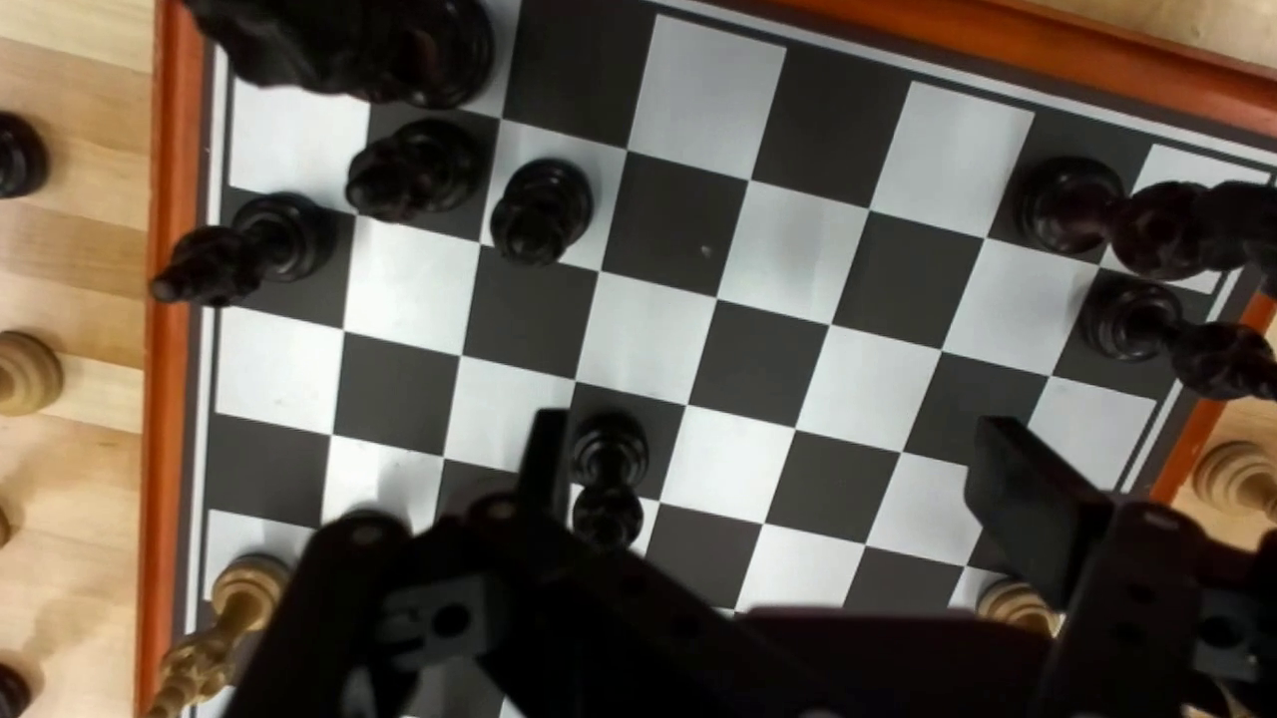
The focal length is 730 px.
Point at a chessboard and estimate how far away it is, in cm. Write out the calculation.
Position in the image: (804, 302)
Edges: (193, 321), (1087, 295)
Size in the image = √((1087 − 193)² + (321 − 295)²) = 894 px
Actual size ≈ 29.5 cm
Depth = focal length × actual size / size in the image = 730 × 29.5 / 894 = 24.1 cm
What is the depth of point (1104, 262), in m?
0.24
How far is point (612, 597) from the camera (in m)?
0.09
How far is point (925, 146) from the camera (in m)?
0.23
